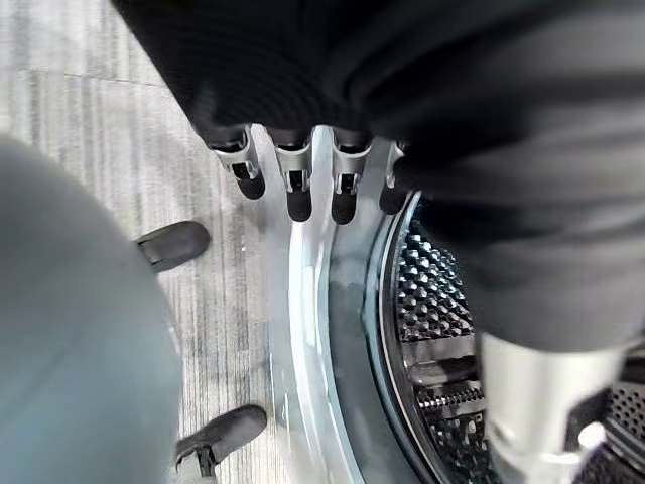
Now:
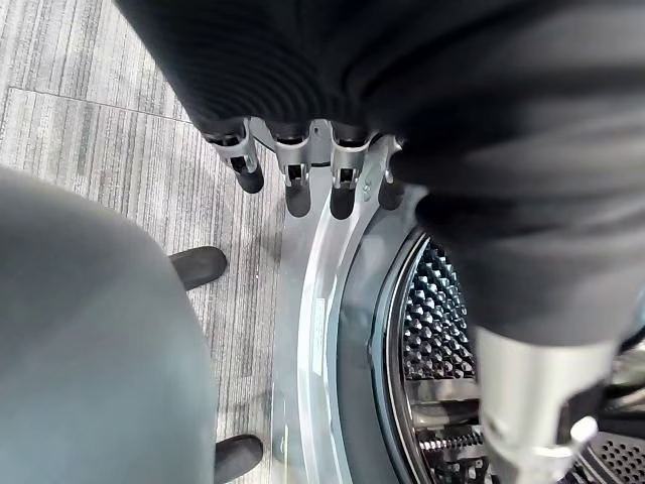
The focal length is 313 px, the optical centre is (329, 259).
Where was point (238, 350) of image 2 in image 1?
[232, 325]
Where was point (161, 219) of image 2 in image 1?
[132, 195]
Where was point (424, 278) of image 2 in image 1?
[417, 237]
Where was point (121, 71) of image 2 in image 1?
[64, 31]
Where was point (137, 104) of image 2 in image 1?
[87, 68]
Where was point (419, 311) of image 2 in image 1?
[413, 271]
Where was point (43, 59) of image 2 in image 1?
out of view
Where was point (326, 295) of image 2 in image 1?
[313, 264]
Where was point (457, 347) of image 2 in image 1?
[453, 305]
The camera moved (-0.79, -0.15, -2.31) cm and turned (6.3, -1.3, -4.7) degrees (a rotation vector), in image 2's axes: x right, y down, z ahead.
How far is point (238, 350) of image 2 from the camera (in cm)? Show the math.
Match in image 1: (232, 325)
Lens distortion: small
Without the rotation = (232, 325) rotated by (-6.3, 1.3, 4.7) degrees = (230, 353)
Shift in x = 230 - 238 = -8 px, too small to triangulate
Depth ≈ 60.4 cm
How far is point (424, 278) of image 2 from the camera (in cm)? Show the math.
Match in image 1: (417, 237)
Lens distortion: small
Without the rotation = (417, 237) rotated by (-6.3, 1.3, 4.7) degrees = (425, 279)
Shift in x = 425 - 424 = 1 px, too small to triangulate
Depth ≈ 44.5 cm
